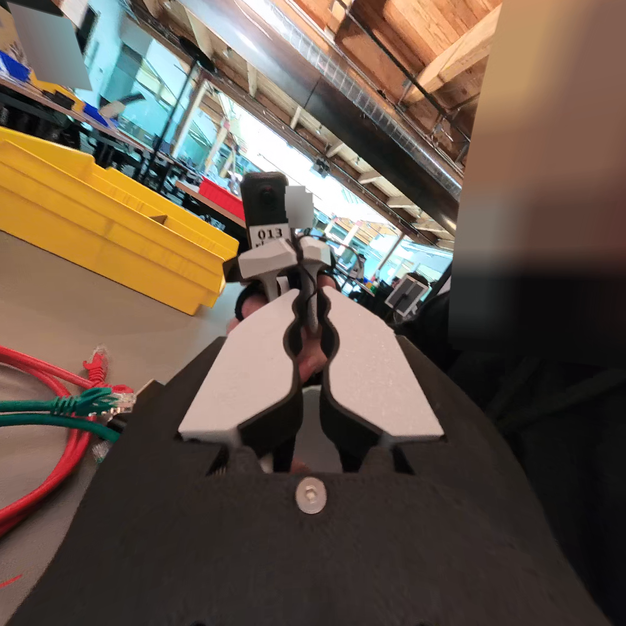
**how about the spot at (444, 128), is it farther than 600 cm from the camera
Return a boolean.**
false

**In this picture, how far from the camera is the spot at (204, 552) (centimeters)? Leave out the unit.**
4.2

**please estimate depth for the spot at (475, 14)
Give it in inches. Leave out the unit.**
98.2

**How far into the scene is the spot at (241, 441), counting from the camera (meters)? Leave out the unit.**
0.064

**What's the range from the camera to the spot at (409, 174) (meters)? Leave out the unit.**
4.182

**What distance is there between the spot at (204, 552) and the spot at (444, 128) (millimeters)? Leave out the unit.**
5022

